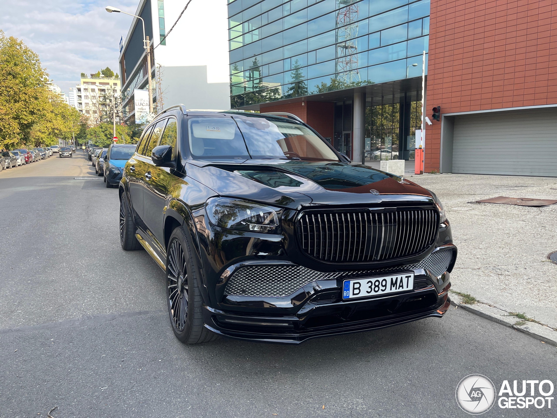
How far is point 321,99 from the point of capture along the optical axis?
32.8 meters

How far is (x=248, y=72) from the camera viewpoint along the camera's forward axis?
119 ft

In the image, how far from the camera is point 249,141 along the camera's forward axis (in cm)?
405

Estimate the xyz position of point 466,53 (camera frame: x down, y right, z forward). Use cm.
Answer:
(-737, 893, 1973)

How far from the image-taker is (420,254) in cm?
293

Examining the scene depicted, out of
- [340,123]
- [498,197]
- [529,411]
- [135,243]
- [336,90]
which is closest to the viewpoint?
[529,411]

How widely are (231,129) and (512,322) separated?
10.2ft

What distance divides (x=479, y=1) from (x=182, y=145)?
2021cm

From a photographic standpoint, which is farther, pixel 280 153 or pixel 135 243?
pixel 135 243

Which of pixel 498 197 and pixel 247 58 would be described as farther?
pixel 247 58

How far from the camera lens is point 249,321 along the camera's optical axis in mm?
2566

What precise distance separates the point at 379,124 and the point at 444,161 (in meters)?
11.4

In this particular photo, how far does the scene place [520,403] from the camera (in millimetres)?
2492

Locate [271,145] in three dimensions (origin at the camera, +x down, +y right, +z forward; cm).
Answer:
(-63, -7, 409)

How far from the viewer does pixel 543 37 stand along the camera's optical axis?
55.7 feet

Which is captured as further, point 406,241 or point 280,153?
point 280,153

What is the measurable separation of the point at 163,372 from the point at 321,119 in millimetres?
33258

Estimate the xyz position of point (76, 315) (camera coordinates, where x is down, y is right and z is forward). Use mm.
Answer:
(969, -1846, 3801)

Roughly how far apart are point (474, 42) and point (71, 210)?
1857cm

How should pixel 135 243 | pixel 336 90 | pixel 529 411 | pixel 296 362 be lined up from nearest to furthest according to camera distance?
pixel 529 411
pixel 296 362
pixel 135 243
pixel 336 90

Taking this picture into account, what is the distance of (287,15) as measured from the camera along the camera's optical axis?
31672mm

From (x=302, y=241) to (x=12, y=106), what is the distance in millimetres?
41382

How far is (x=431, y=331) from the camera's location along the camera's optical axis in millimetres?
3467
